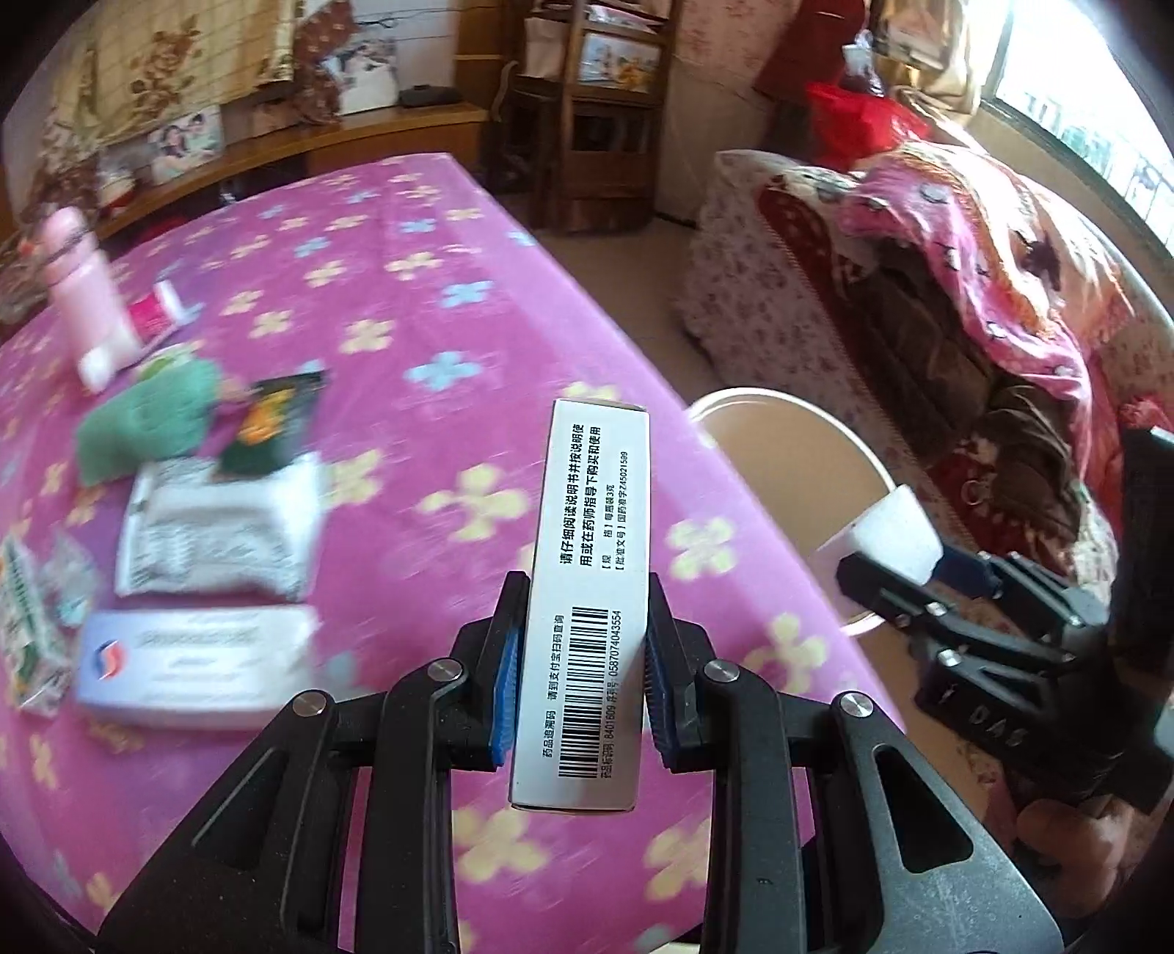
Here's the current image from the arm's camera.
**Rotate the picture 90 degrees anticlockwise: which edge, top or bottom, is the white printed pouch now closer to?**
bottom

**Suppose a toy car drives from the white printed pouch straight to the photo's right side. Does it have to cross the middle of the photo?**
yes

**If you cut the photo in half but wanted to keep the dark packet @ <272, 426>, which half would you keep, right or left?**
left

